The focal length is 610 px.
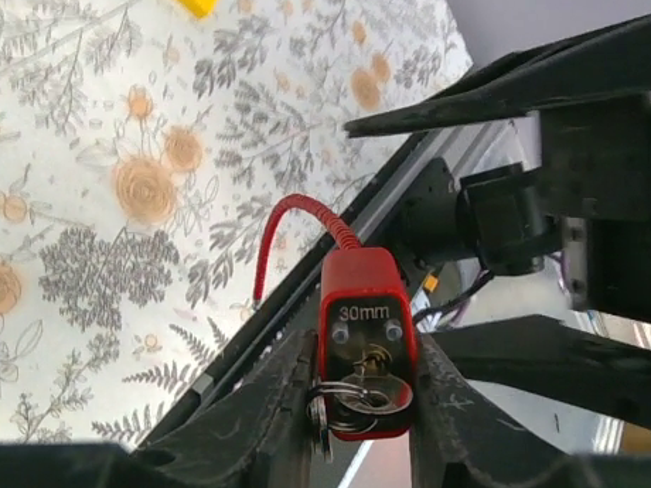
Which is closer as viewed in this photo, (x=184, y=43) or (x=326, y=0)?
(x=184, y=43)

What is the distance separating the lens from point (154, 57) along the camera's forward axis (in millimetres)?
400

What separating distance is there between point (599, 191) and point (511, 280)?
1.756 feet

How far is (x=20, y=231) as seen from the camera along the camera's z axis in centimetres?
32.1

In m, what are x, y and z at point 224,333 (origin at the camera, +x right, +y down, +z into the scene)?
(-0.065, 0.058, 0.401)

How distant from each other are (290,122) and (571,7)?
1.341ft

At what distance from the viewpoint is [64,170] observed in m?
0.343

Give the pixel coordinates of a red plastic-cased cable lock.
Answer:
(368,309)

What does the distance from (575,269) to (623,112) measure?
62mm

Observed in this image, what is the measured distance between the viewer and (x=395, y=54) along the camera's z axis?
61.4 cm

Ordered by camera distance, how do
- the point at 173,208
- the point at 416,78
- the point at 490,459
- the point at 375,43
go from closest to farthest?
the point at 490,459, the point at 173,208, the point at 375,43, the point at 416,78

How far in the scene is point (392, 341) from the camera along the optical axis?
122 mm

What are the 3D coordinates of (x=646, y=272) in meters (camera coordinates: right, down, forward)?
(0.104, 0.009, 0.188)

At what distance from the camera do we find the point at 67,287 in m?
0.333

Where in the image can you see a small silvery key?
(372, 396)

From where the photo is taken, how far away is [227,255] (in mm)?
414

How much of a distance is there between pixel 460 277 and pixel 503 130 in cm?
24.4

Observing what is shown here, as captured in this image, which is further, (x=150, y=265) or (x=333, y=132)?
(x=333, y=132)

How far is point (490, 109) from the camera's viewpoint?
0.169 metres
